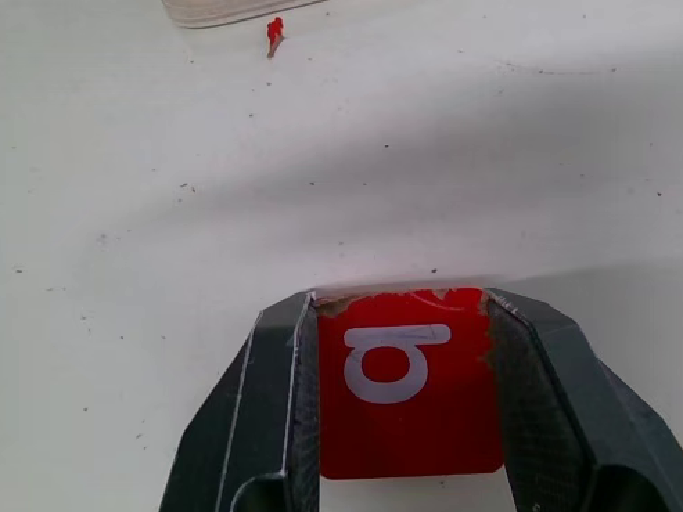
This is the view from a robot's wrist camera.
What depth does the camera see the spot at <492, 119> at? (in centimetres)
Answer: ~10.1 centimetres
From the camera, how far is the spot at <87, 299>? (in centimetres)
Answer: ~9.8 centimetres
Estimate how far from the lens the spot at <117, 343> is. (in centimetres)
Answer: ~9.6 centimetres
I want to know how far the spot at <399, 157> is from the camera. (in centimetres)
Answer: ~10.1 centimetres
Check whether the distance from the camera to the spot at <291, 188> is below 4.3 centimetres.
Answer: no
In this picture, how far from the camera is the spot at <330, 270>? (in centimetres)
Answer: ~9.9 centimetres
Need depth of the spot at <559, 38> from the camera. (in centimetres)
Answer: ~10.3 centimetres
